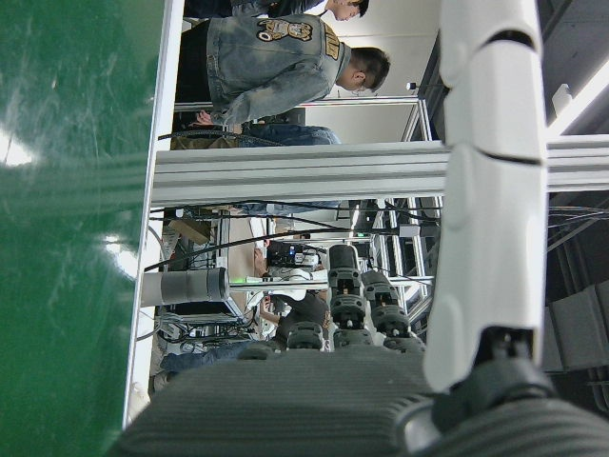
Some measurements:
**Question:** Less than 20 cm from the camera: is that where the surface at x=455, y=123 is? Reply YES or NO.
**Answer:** YES

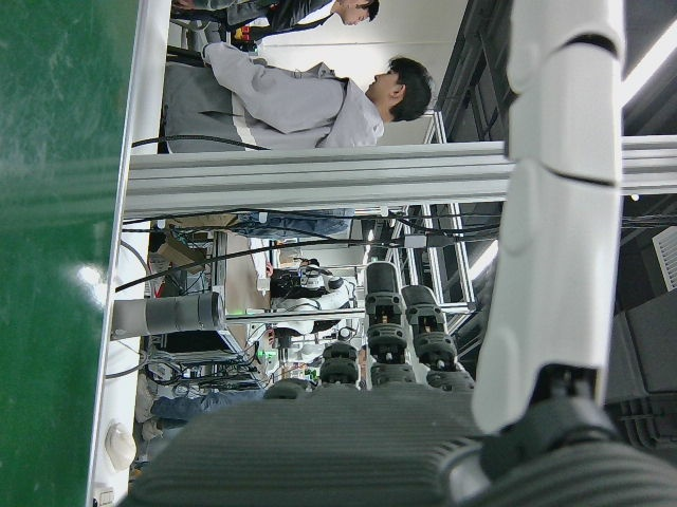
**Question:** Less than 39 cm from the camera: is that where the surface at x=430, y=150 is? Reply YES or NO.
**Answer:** NO

